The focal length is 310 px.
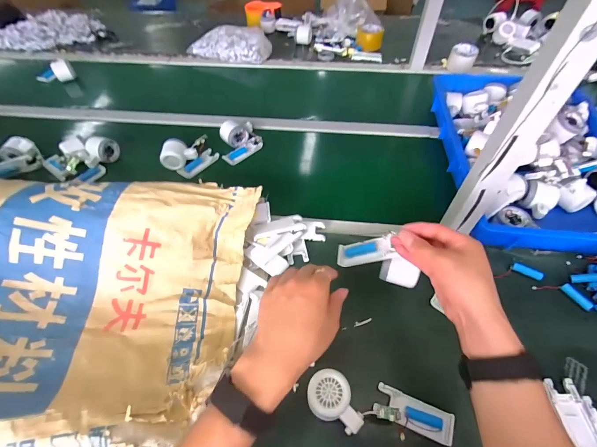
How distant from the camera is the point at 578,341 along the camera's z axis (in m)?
0.513

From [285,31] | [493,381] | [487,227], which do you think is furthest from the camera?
[285,31]

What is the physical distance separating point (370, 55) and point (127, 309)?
1.126 m

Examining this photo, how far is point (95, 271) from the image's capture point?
49.0cm

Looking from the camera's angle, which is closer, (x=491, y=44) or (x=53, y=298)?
(x=53, y=298)

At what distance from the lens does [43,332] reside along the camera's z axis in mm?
448

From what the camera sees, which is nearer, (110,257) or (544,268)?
(110,257)

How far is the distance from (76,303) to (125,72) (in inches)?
57.33

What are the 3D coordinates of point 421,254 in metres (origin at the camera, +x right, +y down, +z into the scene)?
(0.153, 0.039, 0.381)

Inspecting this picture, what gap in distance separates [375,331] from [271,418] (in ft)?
0.937

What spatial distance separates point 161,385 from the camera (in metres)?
0.423

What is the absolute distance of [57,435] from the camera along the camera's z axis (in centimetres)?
34.5

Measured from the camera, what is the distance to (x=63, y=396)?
38.7 centimetres

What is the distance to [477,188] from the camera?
48.1cm

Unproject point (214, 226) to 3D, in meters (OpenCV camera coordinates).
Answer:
(-0.149, 0.006, 0.544)

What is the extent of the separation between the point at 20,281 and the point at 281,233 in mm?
412

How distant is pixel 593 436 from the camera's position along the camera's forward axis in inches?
16.47

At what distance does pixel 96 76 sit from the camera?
1542 millimetres

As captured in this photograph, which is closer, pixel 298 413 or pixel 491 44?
pixel 298 413

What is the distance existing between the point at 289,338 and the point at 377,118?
1.014 meters

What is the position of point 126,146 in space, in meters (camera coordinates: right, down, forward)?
(-0.465, -0.208, 0.831)

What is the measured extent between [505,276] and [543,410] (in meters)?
0.341

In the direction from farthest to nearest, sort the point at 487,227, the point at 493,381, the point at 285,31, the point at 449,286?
the point at 285,31, the point at 487,227, the point at 449,286, the point at 493,381
